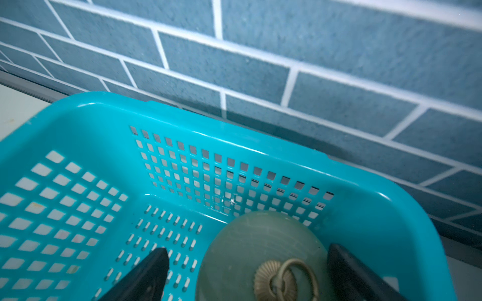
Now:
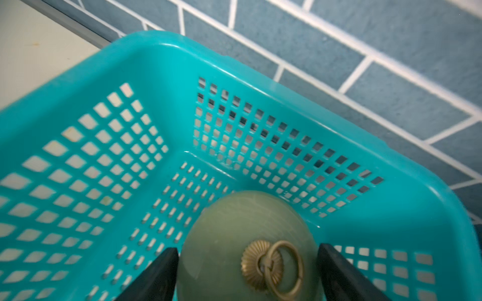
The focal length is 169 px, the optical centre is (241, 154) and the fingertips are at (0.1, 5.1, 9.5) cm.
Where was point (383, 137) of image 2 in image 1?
[342, 141]
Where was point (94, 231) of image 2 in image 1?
out of view
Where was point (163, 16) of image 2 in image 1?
[112, 70]
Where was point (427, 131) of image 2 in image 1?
[382, 127]
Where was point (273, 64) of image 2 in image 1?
[214, 92]
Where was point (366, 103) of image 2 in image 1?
[312, 111]
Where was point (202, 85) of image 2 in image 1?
[135, 133]
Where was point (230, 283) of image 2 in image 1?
out of view
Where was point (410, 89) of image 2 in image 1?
[346, 90]
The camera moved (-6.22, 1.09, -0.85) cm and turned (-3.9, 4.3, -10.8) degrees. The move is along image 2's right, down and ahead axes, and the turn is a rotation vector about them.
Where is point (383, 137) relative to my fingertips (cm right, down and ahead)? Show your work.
Match in image 1: (342, 141)
Lens distortion: small
With the camera's turn undone = (342, 141) rotated by (3.9, -4.3, 10.8) degrees = (328, 148)
Parallax in x = 328 − 383 = -55 px
Pixels from centre = 328 − 241 = 87 px
Depth = (focal length × move right − pixels from centre × move ahead) / parallax = (169 × (-6.22) − 87 × (-0.85)) / (-55) = (-1051.18 − (-73.95)) / (-55) = -977.23 / (-55) = 17.8 cm
Right of the camera = (x − centre x) × depth / focal length = (383 − 241) × 17.8 / 169 = 15.0 cm
Down from the camera = (y − centre y) × depth / focal length = (137 − 154) × 17.8 / 169 = -1.8 cm
Offset = (right, down, depth) − fingertips = (15.0, -1.8, 17.8) − (0.1, 5.1, 9.5) = (14.9, -6.9, 8.3) cm
Between the fingers? no
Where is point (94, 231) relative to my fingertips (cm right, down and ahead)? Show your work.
Match in image 1: out of view, so can't triangulate
Depth ≈ 13.6 cm
Right of the camera ≈ -12.0 cm
Down from the camera ≈ 5.8 cm
Offset = (right, down, depth) − fingertips = (-12.0, 5.8, 13.6) − (0.1, 5.1, 9.5) = (-12.1, 0.7, 4.1) cm
Between the fingers? no
